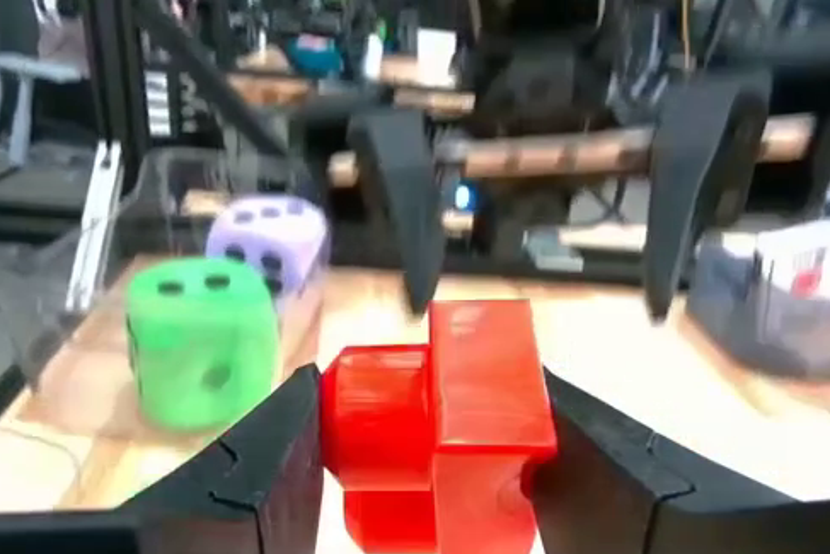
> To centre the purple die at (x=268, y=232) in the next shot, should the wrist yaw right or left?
left
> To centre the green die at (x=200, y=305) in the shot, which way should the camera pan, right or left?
left
